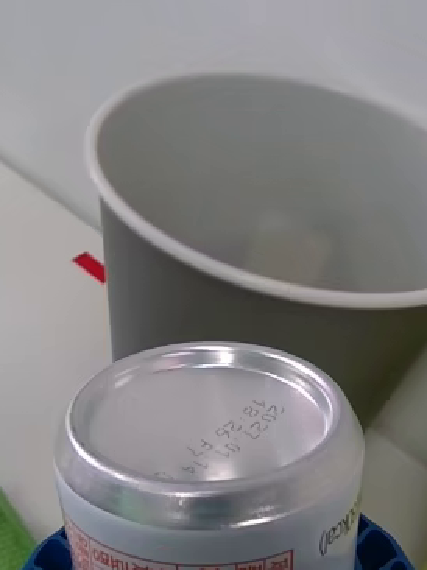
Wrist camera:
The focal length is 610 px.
Input: farther from camera: the spot at (x=141, y=287) than the spot at (x=83, y=97)? True or false?
Output: false
Input: Quick one: depth of the spot at (x=326, y=249) in cm? No need to be exact.
Output: 41 centimeters
Input: Depth estimate for the spot at (x=116, y=344), please. Answer in cm. No need to be exact.
Output: 36 centimeters
Input: Now determine: the spot at (x=315, y=49) or the spot at (x=22, y=211), which is farther from the camera?
Output: the spot at (x=22, y=211)
Input: How far is the spot at (x=141, y=287) away from the spot at (x=22, y=211) in cm? No need to be exact.
Output: 36 centimeters
Input: Distance, the spot at (x=395, y=145) to the spot at (x=315, y=49) in cm? No need to be exact.
Output: 8 centimeters
Input: Say how far the spot at (x=326, y=249) is from the spot at (x=83, y=97). Answer in cm. No need to be exact.
Output: 27 centimeters
